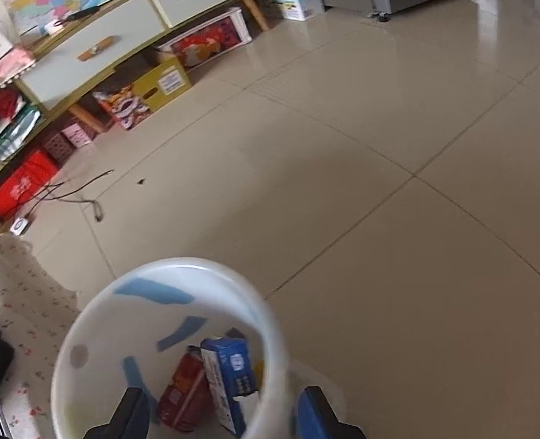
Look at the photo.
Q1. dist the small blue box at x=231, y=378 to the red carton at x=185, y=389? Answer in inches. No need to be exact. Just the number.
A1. 3

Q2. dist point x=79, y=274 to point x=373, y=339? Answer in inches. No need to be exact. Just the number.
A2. 26

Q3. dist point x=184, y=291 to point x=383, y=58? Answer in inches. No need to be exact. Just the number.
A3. 39

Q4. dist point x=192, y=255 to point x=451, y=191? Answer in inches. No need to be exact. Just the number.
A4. 21

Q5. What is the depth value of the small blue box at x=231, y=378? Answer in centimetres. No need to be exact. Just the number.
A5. 28

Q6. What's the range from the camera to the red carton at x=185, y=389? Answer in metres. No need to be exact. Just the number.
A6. 0.32

